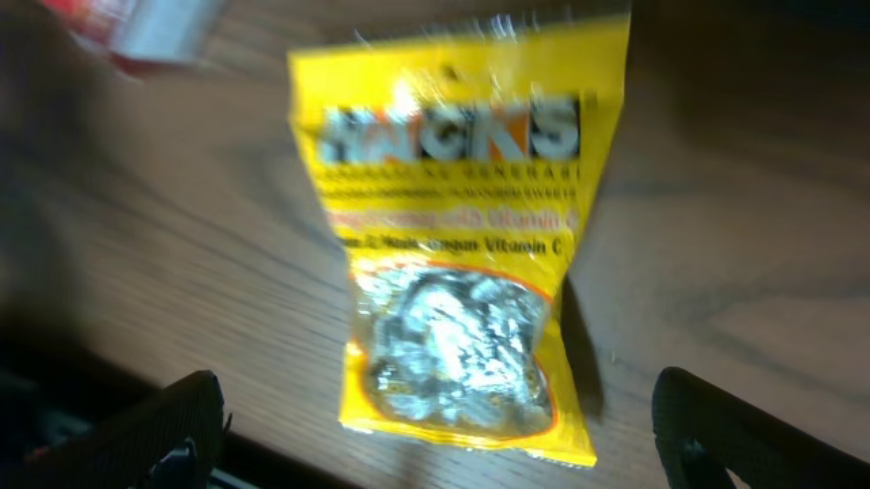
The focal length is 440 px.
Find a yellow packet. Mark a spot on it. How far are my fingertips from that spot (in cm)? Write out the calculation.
Where the fingertips would meet: at (430, 404), depth: about 9.5 cm
Yellow packet: at (454, 128), depth: about 13.8 cm
Ahead = object depth - fingertip depth = 13.8 - 9.5 = 4.3 cm
Right of the fingertips: about 0.8 cm
Down from the fingertips: about -7.1 cm
Straight-line distance = sqrt(ahead^2 + right^2 + down^2) = sqrt(4.3^2 + 0.8^2 + (-7.1)^2) = 8.3 cm
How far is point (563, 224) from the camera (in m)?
0.133
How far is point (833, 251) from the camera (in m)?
0.144
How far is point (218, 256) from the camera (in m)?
0.219
